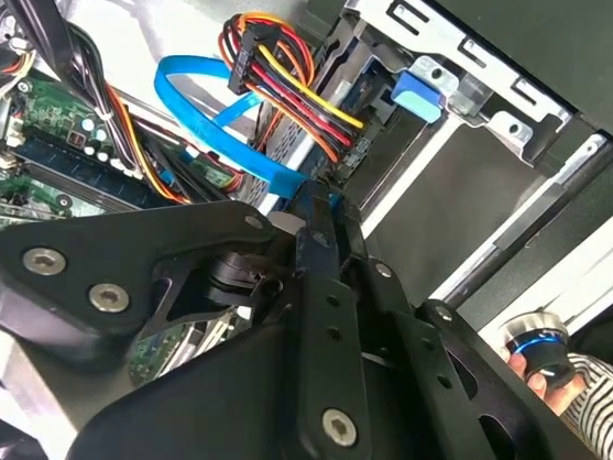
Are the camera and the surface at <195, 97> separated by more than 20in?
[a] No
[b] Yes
a
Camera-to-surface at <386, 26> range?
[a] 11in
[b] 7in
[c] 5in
c
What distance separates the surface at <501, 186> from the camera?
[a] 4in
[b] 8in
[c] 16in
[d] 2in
b
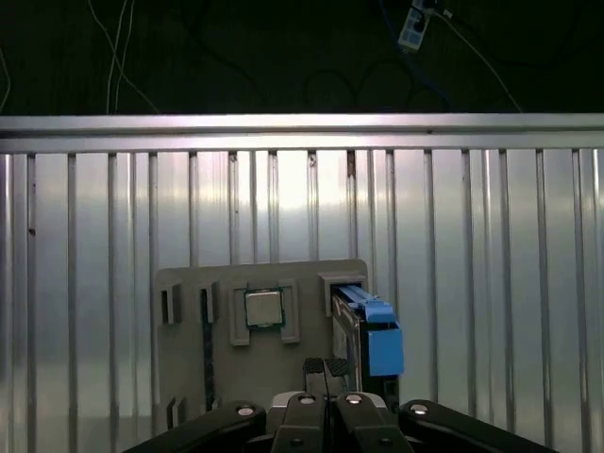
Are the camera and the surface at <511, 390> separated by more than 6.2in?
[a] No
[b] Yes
b
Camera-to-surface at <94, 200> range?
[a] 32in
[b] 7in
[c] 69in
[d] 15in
d
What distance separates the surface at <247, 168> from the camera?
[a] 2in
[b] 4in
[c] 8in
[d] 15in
d
